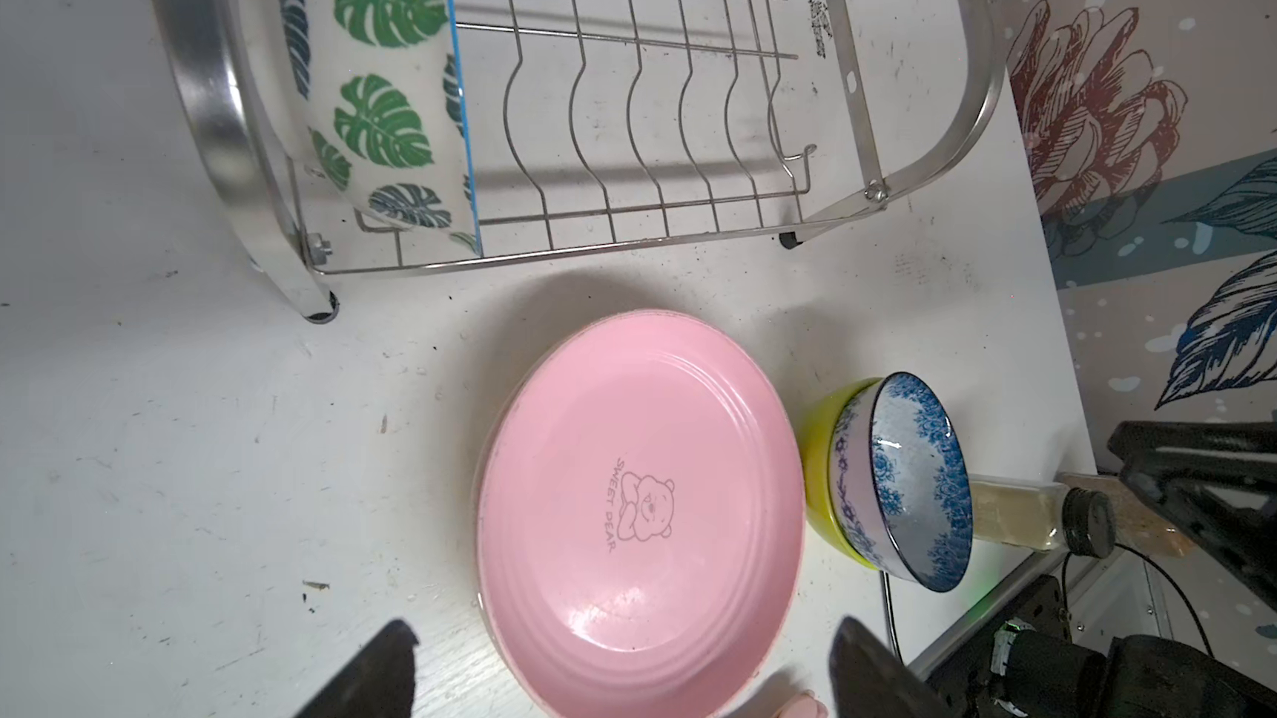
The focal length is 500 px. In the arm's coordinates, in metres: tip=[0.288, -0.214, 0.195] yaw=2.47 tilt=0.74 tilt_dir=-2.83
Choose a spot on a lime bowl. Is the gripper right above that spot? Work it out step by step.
Lime bowl: at (819, 453)
Where the gripper would land: (474, 523)
Offset right in the image ≈ 0.203 m
Offset up in the image ≈ 0.021 m
Image right, in the arm's axes = (cos(yaw), sin(yaw)) = (cos(2.47), sin(2.47)) = (-0.783, 0.622)
Image up, in the arm's axes = (-sin(yaw), cos(yaw)) = (-0.622, -0.783)
Move = offset right × image right + offset up × image up = 0.203 × (-0.783, 0.622) + 0.021 × (-0.622, -0.783) = (-0.172, 0.110) m
Target = tip + move = (0.288, -0.214) + (-0.172, 0.110) = (0.116, -0.104) m
Length of the move = √((-0.172)² + 0.110²) = 0.204 m
Lined up (within 0.02 m)? 0.204 ≥ 0.02, so no
